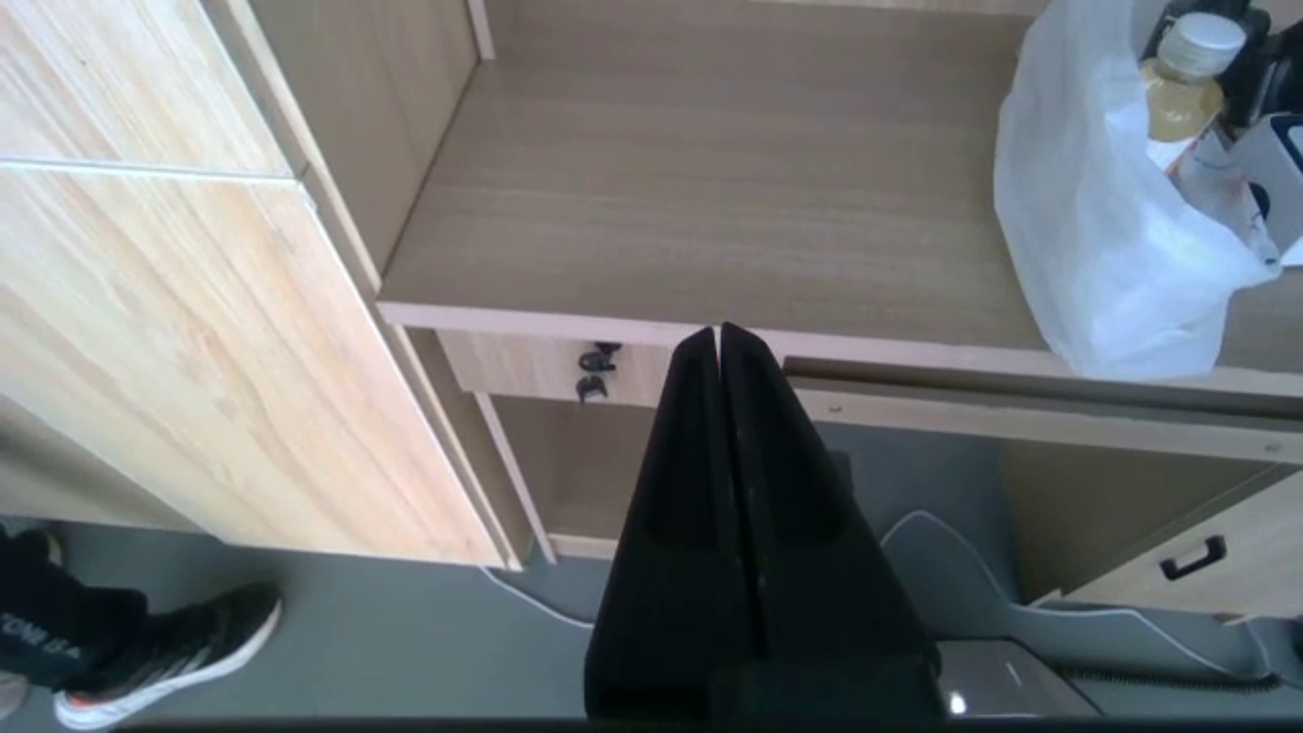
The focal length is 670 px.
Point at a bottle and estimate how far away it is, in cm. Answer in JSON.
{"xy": [1202, 43], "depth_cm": 40.5}
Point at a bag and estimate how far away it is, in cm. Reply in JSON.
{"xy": [1132, 267], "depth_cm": 40.8}
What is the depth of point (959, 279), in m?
0.532
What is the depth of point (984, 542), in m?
1.173
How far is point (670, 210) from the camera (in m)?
0.573
